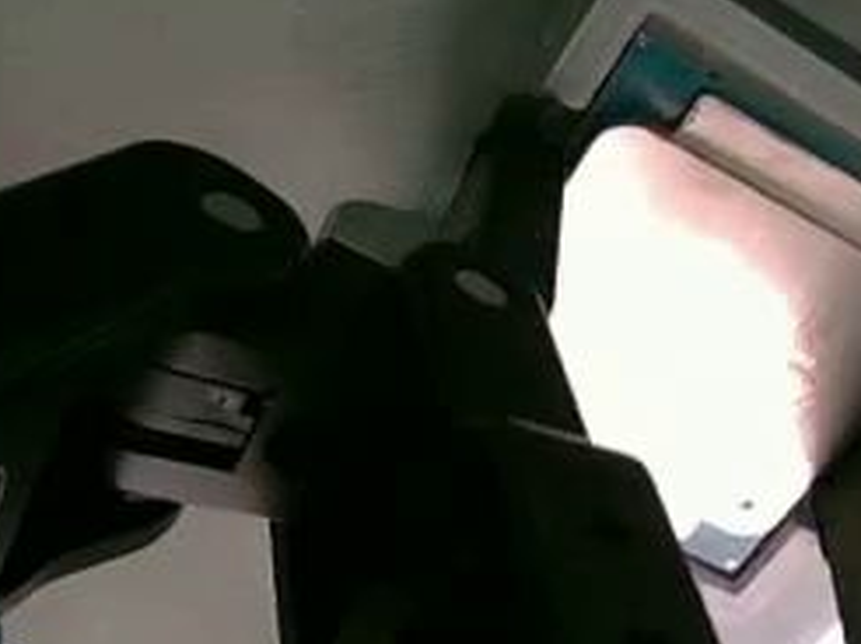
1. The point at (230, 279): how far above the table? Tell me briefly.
Its height is 57 millimetres.
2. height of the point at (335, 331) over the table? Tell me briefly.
Its height is 54 millimetres.
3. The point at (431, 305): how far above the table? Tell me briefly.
Its height is 54 millimetres.
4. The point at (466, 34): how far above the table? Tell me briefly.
It's 0 millimetres up.
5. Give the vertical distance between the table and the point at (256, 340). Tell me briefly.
It's 58 millimetres up.
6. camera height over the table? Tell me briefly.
It's 142 millimetres up.
